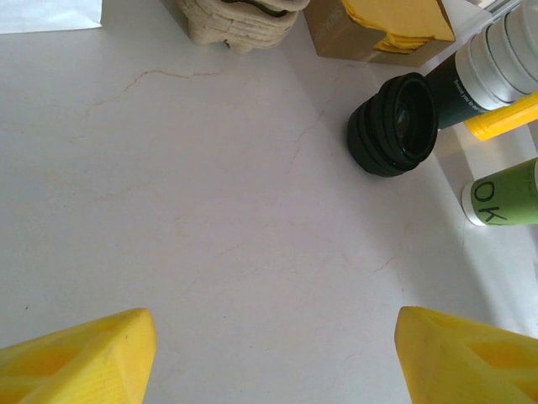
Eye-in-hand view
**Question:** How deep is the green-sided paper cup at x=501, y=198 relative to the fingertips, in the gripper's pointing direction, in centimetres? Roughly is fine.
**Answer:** The axial distance from the jaws to the green-sided paper cup at x=501, y=198 is 30 centimetres.

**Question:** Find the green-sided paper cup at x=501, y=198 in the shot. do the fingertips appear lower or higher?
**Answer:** The fingertips are lower in the shot.

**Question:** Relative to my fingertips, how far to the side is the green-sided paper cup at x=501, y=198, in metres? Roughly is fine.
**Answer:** Lining my fingers up with the green-sided paper cup at x=501, y=198 takes a sideways move of 0.28 metres to the right.

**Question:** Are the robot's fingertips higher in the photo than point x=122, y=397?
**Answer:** Yes.

